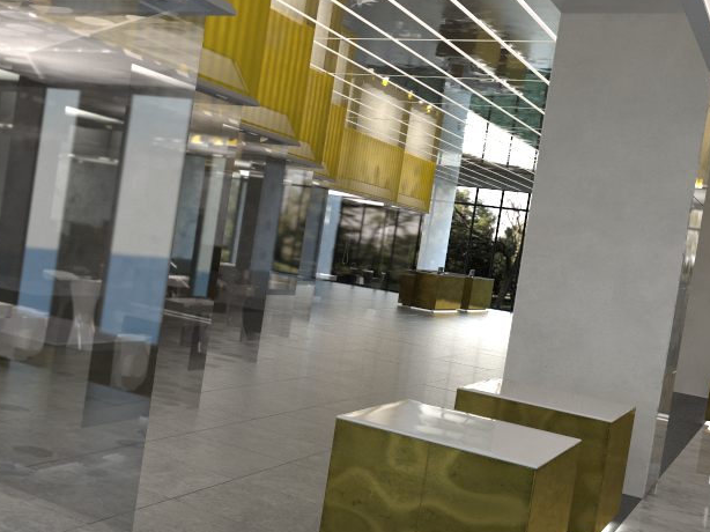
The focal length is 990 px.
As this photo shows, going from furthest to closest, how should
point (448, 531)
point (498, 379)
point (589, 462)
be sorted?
point (498, 379)
point (589, 462)
point (448, 531)

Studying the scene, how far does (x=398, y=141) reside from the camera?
1384 inches

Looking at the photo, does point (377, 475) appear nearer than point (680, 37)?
Yes

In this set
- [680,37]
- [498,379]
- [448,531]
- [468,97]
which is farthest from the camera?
[468,97]

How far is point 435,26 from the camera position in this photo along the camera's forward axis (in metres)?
16.5

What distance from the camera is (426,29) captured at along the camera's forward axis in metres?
16.9

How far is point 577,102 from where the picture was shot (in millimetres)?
12701

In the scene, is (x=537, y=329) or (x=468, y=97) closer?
(x=537, y=329)

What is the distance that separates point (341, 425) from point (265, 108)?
9.92 meters

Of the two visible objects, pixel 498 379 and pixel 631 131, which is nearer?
pixel 498 379

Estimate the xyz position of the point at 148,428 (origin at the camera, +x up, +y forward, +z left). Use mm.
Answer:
(-1796, 10737, 2215)

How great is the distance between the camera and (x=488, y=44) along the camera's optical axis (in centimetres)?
1764

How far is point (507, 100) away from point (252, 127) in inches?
358

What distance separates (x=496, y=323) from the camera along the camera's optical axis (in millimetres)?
41378

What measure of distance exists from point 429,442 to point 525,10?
9643 mm

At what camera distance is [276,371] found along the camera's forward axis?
55.8 ft

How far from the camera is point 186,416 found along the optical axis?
11779mm

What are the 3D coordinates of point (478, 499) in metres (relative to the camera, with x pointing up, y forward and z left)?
(-1.47, 6.77, -0.72)

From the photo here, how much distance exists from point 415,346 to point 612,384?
1354 cm

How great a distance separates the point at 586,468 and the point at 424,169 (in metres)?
31.9

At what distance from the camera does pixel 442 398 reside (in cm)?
1742

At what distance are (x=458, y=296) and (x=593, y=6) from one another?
1319 inches

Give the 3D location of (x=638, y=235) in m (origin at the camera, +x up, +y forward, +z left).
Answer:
(0.36, 12.45, -3.01)
